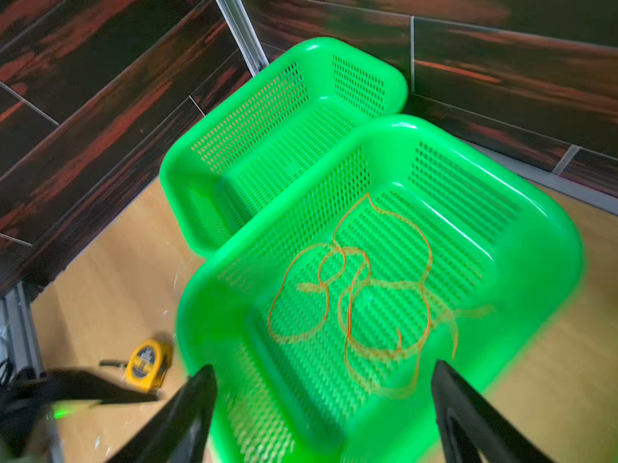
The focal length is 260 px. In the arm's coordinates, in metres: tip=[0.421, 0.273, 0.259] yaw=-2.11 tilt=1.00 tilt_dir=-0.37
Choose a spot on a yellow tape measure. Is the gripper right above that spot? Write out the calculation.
Yellow tape measure: pixel (145, 364)
Going straight down, the gripper lands at: (373, 383)
Offset right in the picture ≈ -0.330 m
Offset up in the picture ≈ 0.022 m
Picture right, in the arm's axes = (cos(yaw), sin(yaw)) = (cos(-2.11), sin(-2.11)) = (-0.513, -0.858)
Picture up, in the arm's axes = (-sin(yaw), cos(yaw)) = (0.858, -0.513)
Move = offset right · picture right + offset up · picture up = -0.330 · (-0.513, -0.858) + 0.022 · (0.858, -0.513) = (0.188, 0.272) m
Target = tip + move = (0.421, 0.273) + (0.188, 0.272) = (0.609, 0.545) m
Length of the move = √(0.188² + 0.272²) = 0.331 m
Lined up (within 0.02 m)? 0.331 ≥ 0.02, so no
